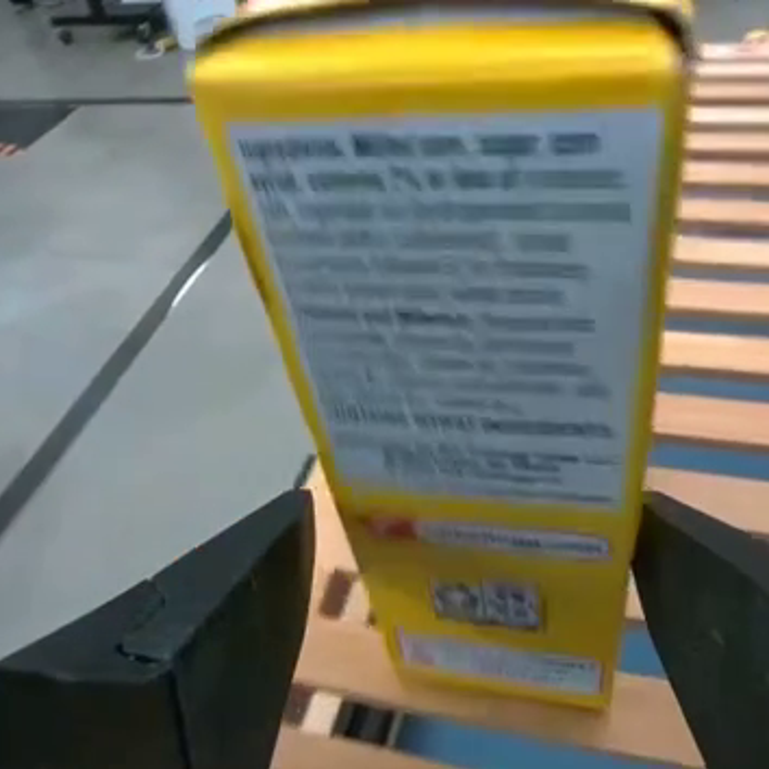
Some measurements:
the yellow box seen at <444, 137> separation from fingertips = 2.5 in
